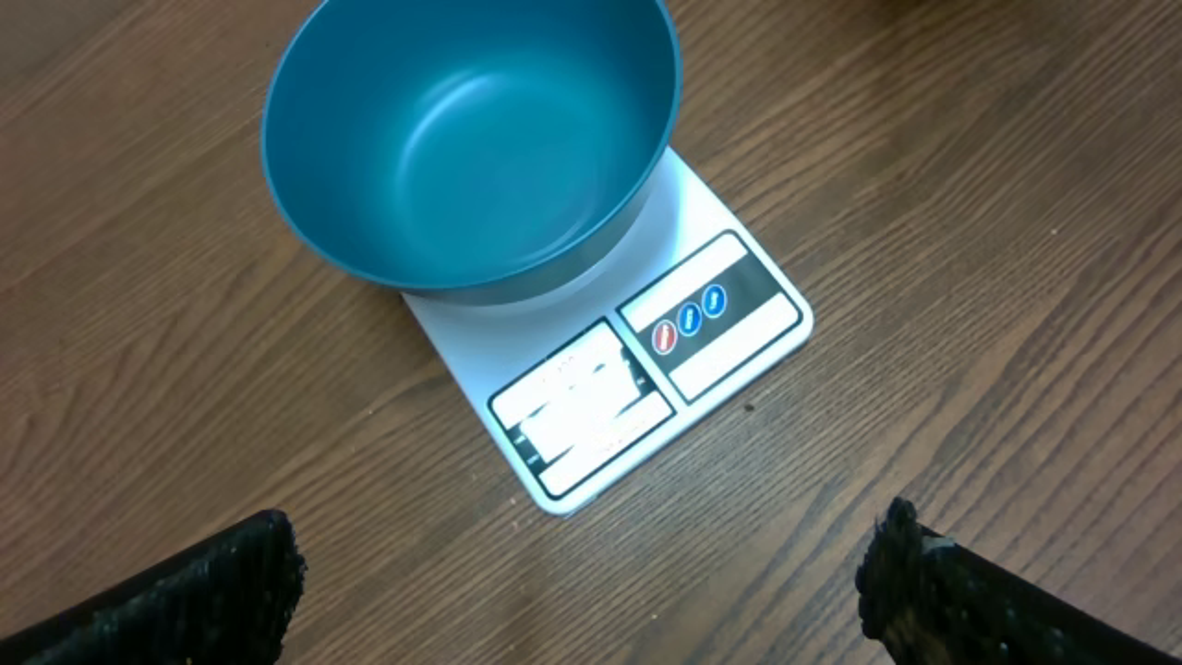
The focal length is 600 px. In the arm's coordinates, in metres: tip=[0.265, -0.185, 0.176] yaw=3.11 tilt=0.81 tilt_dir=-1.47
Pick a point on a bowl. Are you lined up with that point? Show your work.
Bowl: at (464, 148)
Where the gripper would land, going straight down: (645, 550)
Gap right in the picture ≈ -0.083 m
Gap up in the picture ≈ 0.187 m
Picture right, in the arm's axes = (cos(yaw), sin(yaw)) = (cos(3.11), sin(3.11)) = (-1.000, 0.032)
Picture up, in the arm's axes = (-sin(yaw), cos(yaw)) = (-0.032, -1.000)
Move = gap right × picture right + gap up × picture up = -0.083 × (-1.000, 0.032) + 0.187 × (-0.032, -1.000) = (0.077, -0.190) m
New position = tip + move = (0.265, -0.185) + (0.077, -0.190) = (0.342, -0.375) m
Length of the move = √(0.077² + (-0.190)²) = 0.205 m
Lined up (within 0.02 m)? 0.205 ≥ 0.02, so no
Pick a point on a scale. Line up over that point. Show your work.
Scale: at (711, 322)
Where the gripper would land, going straight down: (645, 550)
Gap right in the picture ≈ 0.033 m
Gap up in the picture ≈ 0.099 m
Picture right, in the arm's axes = (cos(yaw), sin(yaw)) = (cos(3.11), sin(3.11)) = (-1.000, 0.032)
Picture up, in the arm's axes = (-sin(yaw), cos(yaw)) = (-0.032, -1.000)
Move = gap right × picture right + gap up × picture up = 0.033 × (-1.000, 0.032) + 0.099 × (-0.032, -1.000) = (-0.036, -0.098) m
New position = tip + move = (0.265, -0.185) + (-0.036, -0.098) = (0.229, -0.283) m
Length of the move = √((-0.036)² + (-0.098)²) = 0.104 m
Lined up before moving (within 0.02 m)? 0.104 ≥ 0.02, so no
